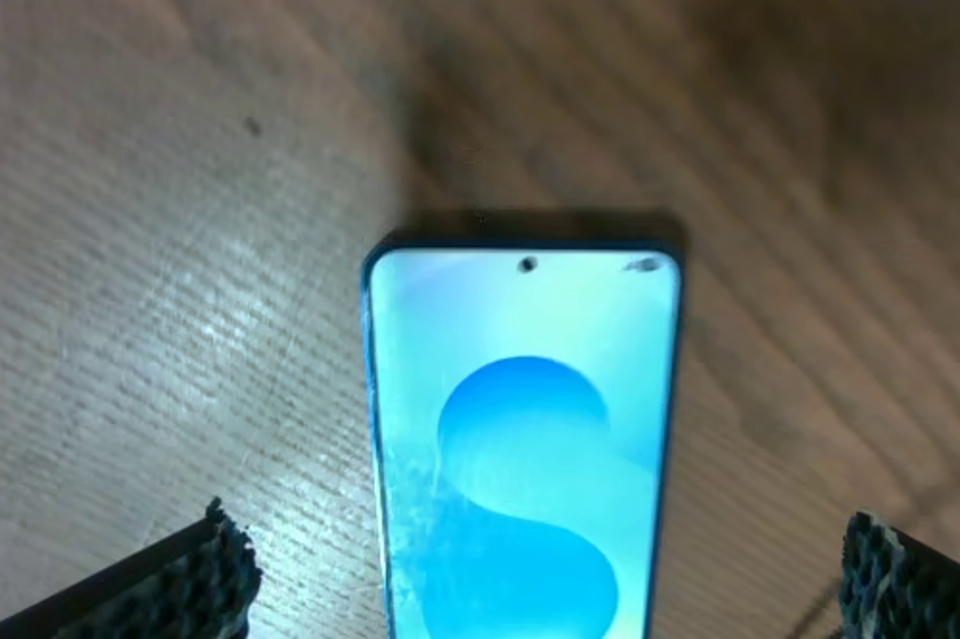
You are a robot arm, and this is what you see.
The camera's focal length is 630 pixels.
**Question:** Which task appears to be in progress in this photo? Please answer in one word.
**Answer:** Grasping

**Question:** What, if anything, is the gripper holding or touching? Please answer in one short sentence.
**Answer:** The gripper does not appear to be holding or touching anything.

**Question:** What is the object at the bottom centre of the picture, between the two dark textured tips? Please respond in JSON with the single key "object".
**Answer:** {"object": "phone"}

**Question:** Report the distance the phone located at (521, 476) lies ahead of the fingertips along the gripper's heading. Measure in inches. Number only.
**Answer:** 2

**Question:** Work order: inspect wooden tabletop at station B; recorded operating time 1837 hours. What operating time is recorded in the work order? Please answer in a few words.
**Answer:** 1837 hours

